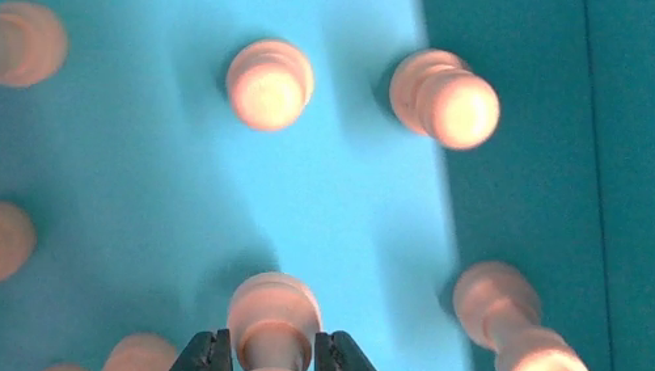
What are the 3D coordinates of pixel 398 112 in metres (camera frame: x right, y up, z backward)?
(0.013, 0.014, -0.110)

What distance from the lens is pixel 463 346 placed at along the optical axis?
13.0 centimetres

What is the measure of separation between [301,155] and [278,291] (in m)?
0.028

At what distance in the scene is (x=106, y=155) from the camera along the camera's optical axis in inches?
4.41

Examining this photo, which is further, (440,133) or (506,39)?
(506,39)

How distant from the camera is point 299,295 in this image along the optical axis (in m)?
0.106

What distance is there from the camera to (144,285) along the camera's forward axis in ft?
0.396

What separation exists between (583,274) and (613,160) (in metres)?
0.027

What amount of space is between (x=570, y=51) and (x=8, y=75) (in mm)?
103

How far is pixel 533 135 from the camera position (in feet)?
0.385

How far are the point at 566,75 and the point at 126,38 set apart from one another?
0.086 metres

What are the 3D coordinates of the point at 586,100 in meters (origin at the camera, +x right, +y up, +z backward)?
(0.050, 0.017, -0.116)

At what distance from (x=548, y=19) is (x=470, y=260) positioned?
0.165 ft

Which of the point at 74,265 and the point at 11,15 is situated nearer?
the point at 11,15

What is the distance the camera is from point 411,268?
0.406 feet

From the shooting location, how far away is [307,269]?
0.401ft

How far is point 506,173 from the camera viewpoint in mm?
119

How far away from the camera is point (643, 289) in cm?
11.3

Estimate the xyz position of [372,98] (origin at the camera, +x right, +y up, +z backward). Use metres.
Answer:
(0.009, 0.017, -0.113)

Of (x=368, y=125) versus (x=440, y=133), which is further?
(x=368, y=125)
